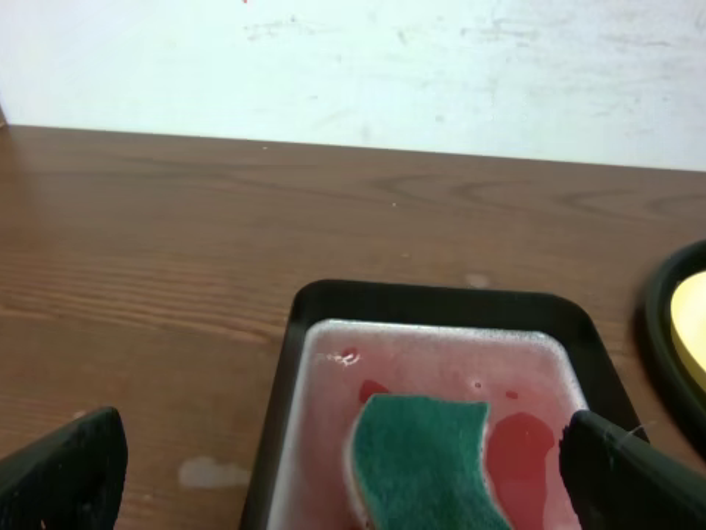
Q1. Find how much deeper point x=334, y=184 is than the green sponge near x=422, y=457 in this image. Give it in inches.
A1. About 11.5 in.

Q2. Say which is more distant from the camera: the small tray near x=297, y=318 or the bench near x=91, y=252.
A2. I'd go with the bench.

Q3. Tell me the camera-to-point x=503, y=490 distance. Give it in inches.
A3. Looks like 9.4 in.

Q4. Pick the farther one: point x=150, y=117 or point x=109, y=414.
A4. That's point x=150, y=117.

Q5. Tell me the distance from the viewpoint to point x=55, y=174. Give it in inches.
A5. It's about 20.7 in away.

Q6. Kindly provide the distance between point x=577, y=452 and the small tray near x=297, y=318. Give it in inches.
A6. Roughly 9.5 in in a straight line.

